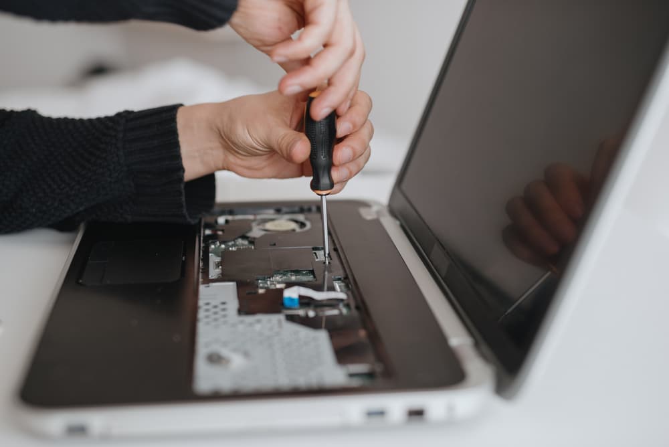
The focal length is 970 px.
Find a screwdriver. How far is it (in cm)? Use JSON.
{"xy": [322, 161], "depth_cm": 75.2}
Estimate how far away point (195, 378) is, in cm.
58.0
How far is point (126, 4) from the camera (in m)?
0.70
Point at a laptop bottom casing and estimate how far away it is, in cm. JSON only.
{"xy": [156, 337], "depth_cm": 62.0}
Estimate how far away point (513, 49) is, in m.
0.73
